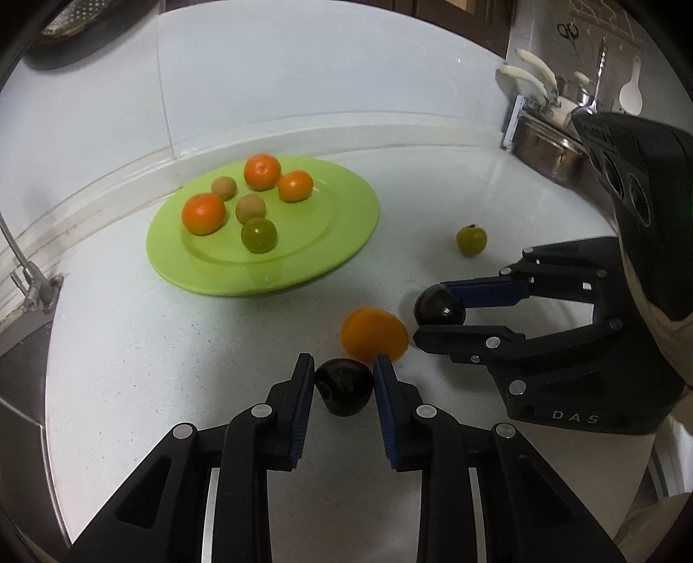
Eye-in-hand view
Q: Which is more close to camera, the green plate at pixel 347,225 or the orange at pixel 375,334?
A: the orange
Q: closest to cam between pixel 136,320 and pixel 281,198?
A: pixel 136,320
Q: What's the camera depth reading for pixel 215,245?
A: 20.6 centimetres
Q: Estimate the distance from the camera to pixel 510,273.
A: 13.3 centimetres
Q: Compute the depth of pixel 332,322 in camera coordinates.
A: 17.3 centimetres
Q: How far does pixel 253,396 lie from the point of view of this shot?
A: 13.7 centimetres
Q: Depth to pixel 537,128, please.
A: 40.3 centimetres
Q: How far is the orange at pixel 375,334 to pixel 537,128?
A: 64.5 centimetres
